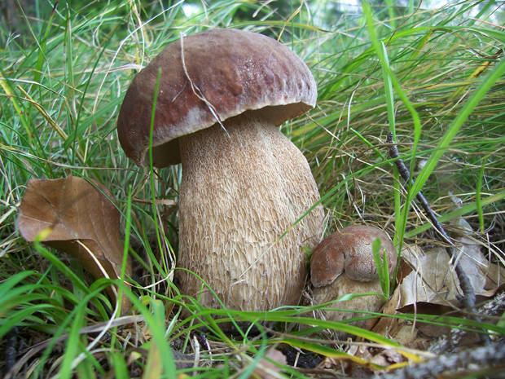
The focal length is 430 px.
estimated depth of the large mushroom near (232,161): 253 mm
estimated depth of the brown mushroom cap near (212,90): 219 mm
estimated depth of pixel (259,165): 254 mm
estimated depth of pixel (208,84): 219 mm
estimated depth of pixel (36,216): 209 mm
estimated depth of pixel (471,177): 294 mm
